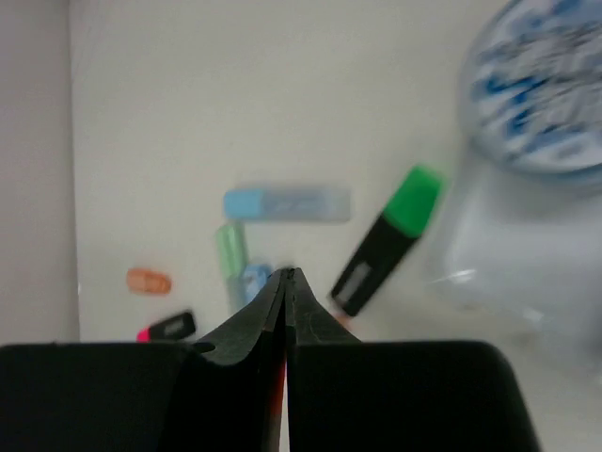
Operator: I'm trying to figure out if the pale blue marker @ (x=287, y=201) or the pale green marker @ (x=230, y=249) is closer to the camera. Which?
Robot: pale blue marker
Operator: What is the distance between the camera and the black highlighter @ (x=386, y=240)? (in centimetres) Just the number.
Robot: 21.6
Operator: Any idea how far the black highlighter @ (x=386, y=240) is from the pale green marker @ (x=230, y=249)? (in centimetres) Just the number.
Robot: 14.2
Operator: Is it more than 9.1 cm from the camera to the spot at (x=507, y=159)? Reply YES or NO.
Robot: YES.
